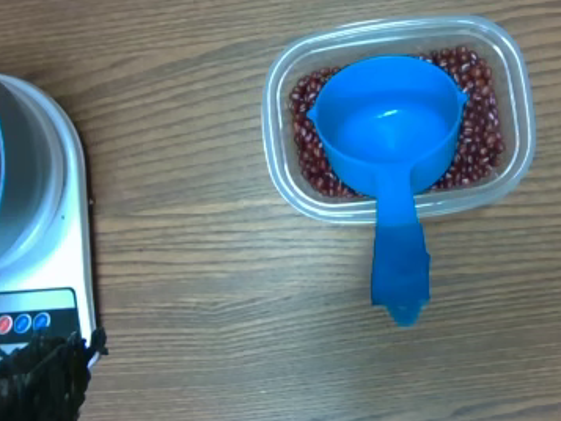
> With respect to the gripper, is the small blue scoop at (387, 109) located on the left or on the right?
Should be right.
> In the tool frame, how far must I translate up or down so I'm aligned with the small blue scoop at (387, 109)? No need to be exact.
Move 1 inch down.
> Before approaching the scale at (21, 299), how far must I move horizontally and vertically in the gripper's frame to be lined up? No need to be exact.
Move 9 inches to the left and 6 inches down.
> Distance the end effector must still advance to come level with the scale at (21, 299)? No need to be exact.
Estimated 9 inches.
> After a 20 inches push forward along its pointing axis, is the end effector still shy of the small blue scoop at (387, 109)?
No
